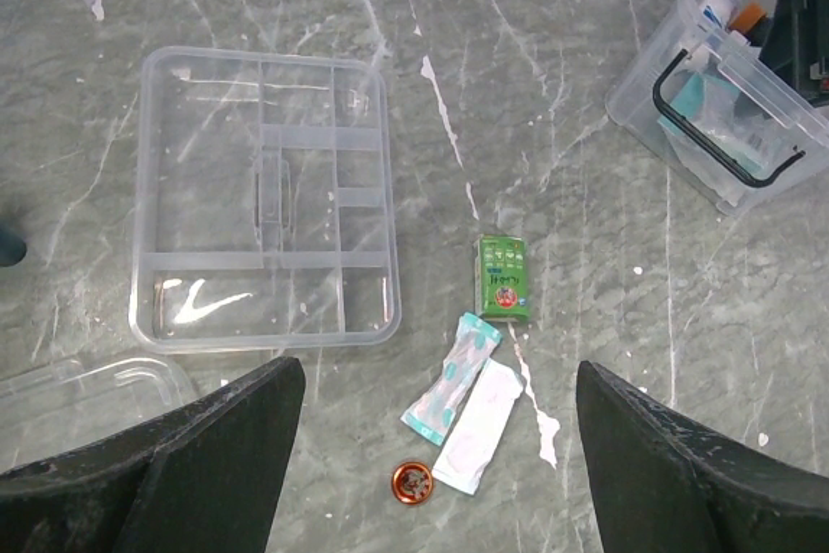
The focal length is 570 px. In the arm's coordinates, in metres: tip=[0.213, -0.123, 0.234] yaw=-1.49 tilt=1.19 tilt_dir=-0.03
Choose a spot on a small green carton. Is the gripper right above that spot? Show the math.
Small green carton: at (501, 301)
Going straight down, the gripper lands at: (371, 437)
Gap right in the image ≈ 0.081 m
Gap up in the image ≈ 0.090 m
Image right, in the arm's axes = (cos(yaw), sin(yaw)) = (cos(-1.49), sin(-1.49)) = (0.081, -0.997)
Image up, in the arm's axes = (-sin(yaw), cos(yaw)) = (0.997, 0.081)
Move = gap right * image right + gap up * image up = 0.081 * (0.081, -0.997) + 0.090 * (0.997, 0.081) = (0.096, -0.073) m
Target = tip + move = (0.213, -0.123) + (0.096, -0.073) = (0.309, -0.196) m
Length of the move = sqrt(0.096^2 + (-0.073)^2) = 0.121 m
Lined up (within 0.02 m)? 0.121 >= 0.02, so no
